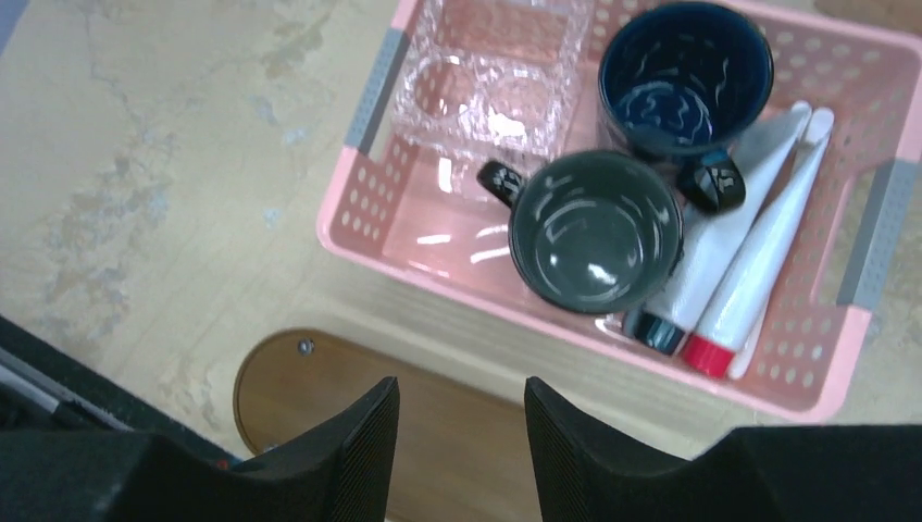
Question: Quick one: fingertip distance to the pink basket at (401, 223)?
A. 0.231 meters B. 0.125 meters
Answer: A.

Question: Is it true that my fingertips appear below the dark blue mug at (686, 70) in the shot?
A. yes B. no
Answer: A.

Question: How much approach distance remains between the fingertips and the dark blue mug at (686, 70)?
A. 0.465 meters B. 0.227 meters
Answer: B.

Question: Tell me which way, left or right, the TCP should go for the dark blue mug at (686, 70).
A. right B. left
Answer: A.

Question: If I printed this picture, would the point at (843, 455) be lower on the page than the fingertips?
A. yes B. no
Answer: A.

